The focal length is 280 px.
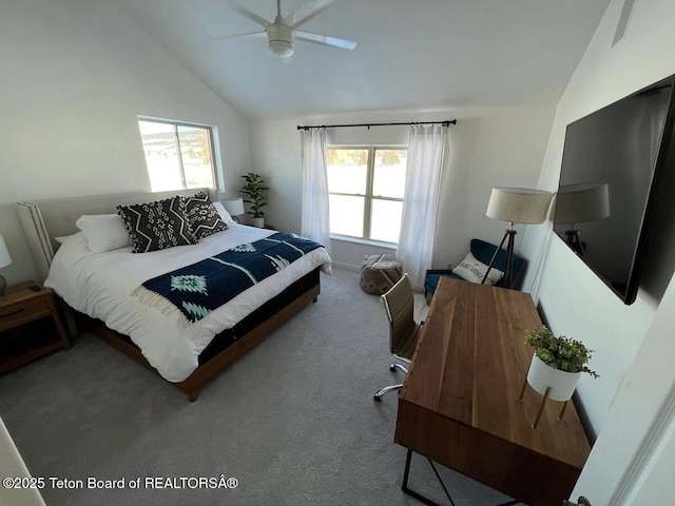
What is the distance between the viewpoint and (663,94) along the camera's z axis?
793mm

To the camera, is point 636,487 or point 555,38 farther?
point 555,38

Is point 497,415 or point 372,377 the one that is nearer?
point 497,415

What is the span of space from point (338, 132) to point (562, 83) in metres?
2.33

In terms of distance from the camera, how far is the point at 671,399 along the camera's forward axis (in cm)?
43

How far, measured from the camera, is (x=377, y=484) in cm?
144

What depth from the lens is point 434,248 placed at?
3475 mm

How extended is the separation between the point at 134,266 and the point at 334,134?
278 centimetres

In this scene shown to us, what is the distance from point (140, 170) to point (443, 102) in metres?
3.37

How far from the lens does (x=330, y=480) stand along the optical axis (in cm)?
146

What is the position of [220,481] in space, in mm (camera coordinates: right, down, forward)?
(-608, 1192, 1450)

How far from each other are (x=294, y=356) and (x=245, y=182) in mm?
3099

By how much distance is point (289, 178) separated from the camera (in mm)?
4262

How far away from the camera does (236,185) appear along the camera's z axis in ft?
14.1

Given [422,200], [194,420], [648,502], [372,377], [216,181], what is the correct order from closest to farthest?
[648,502]
[194,420]
[372,377]
[422,200]
[216,181]

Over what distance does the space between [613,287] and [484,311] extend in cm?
81

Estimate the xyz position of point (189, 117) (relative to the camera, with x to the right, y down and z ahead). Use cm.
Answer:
(-185, -169, 346)

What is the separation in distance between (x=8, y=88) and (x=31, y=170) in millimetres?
613

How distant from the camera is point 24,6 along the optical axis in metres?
2.17

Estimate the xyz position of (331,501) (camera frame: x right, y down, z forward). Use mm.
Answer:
(-29, 1222, 1366)

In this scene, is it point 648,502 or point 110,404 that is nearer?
point 648,502

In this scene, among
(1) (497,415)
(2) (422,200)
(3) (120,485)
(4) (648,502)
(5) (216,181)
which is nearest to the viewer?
(4) (648,502)

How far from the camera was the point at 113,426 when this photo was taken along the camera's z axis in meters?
1.71
